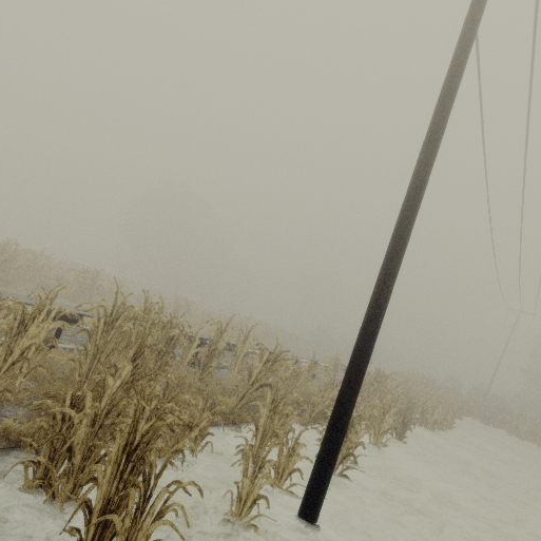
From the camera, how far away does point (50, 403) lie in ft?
11.6

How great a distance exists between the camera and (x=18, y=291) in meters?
13.9

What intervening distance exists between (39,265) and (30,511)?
619 inches

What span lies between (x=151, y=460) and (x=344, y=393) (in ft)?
9.23

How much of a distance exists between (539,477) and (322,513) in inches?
619

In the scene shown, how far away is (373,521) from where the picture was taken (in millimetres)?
5822

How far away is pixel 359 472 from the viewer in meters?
8.18

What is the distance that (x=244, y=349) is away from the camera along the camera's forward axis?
33.0 feet

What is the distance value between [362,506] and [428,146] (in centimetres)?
667

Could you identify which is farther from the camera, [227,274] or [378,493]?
[227,274]

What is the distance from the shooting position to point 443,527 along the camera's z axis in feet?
21.4

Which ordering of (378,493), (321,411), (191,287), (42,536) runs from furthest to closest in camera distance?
(191,287) > (321,411) > (378,493) > (42,536)

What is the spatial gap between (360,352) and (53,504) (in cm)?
392

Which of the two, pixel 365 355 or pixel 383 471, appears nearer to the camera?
pixel 365 355

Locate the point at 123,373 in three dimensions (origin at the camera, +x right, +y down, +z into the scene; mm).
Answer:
(-1835, 1318, 4271)

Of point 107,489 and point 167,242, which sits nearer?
point 107,489

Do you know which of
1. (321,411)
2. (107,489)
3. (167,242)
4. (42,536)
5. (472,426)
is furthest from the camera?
(167,242)
